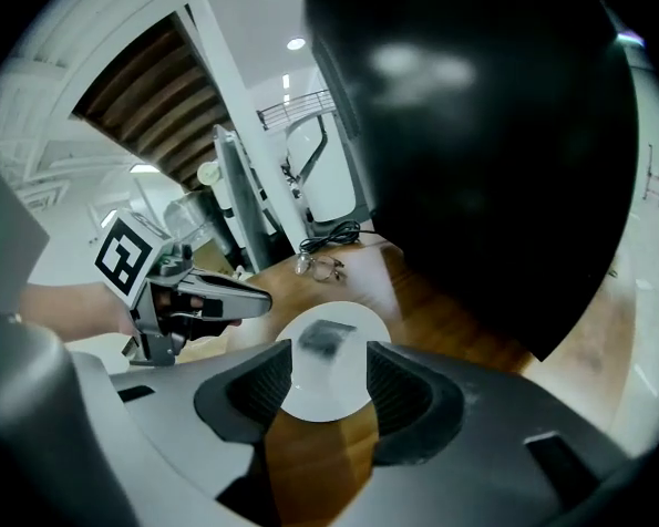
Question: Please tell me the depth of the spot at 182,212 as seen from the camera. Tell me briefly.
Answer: Around 1.599 meters.

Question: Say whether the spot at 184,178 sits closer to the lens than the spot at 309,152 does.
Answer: no

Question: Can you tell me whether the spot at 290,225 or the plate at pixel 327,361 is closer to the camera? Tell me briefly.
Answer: The plate at pixel 327,361 is nearer.

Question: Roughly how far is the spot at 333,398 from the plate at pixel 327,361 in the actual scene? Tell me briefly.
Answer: Roughly 0.056 meters.

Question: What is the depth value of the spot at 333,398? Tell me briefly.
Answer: 0.184 meters.

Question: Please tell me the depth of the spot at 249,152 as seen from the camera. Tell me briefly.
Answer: The depth is 0.896 meters.

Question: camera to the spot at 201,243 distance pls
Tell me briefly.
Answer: 1.804 meters.

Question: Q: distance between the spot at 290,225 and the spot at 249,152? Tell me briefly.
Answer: Just about 0.590 meters.

